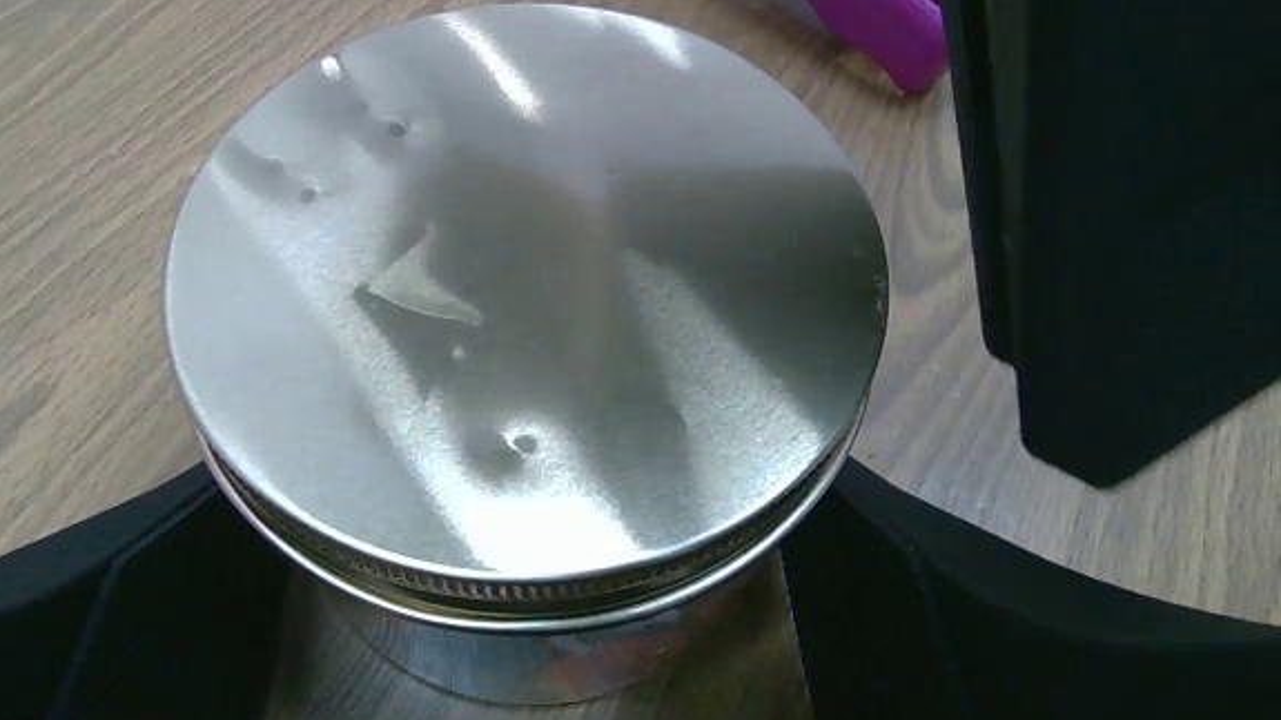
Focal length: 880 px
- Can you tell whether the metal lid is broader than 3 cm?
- Yep.
